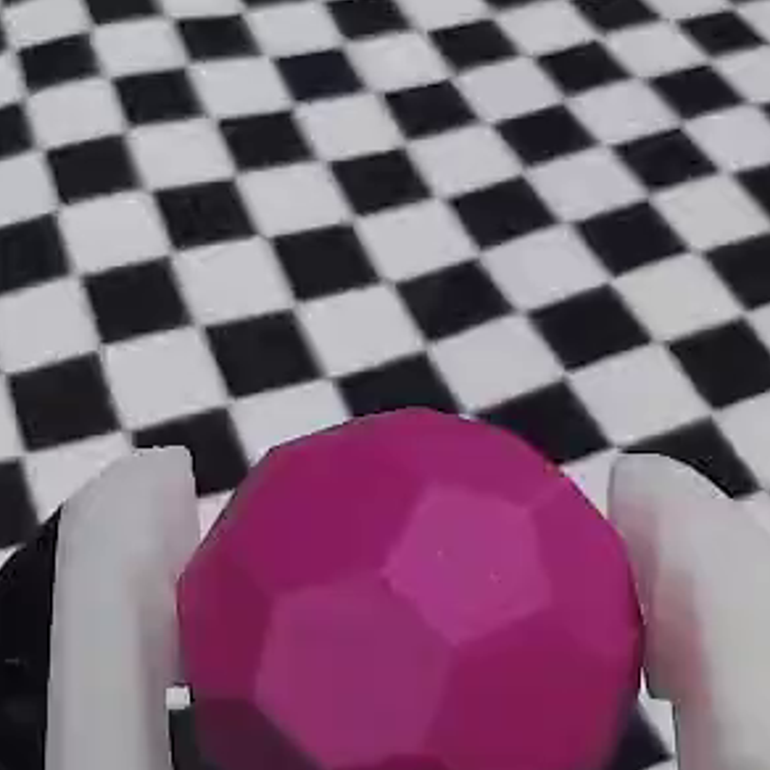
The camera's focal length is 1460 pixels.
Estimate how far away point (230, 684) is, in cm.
9.8
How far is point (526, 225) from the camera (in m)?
0.305
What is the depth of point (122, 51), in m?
0.340
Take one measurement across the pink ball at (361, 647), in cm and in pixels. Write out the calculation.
True size: about 3.4 cm
Edges: (187, 681), (633, 596)
Size in the image = sqrt((633 - 187)^2 + (681 - 596)^2) = 454 px
